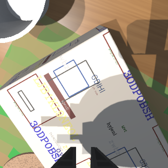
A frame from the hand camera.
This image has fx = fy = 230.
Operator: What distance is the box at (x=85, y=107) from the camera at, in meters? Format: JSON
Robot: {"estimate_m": 0.205}
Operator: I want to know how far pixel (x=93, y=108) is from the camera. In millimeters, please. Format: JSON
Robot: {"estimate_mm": 206}
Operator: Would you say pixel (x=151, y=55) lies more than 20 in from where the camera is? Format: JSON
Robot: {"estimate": false}
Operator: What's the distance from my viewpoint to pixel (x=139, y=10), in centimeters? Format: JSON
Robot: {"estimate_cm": 25.7}
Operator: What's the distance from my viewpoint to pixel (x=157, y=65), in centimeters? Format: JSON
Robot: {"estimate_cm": 27.5}
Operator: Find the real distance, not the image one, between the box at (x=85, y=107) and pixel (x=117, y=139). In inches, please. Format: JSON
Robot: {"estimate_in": 1.7}
